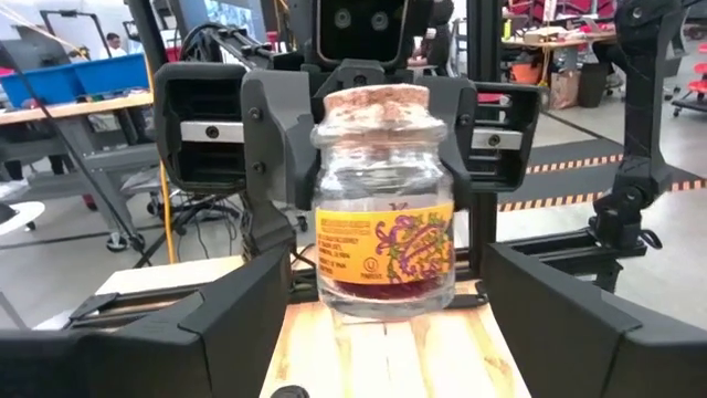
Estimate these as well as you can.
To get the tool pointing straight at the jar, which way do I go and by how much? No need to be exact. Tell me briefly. It needs 0cm to the left and 3cm up.
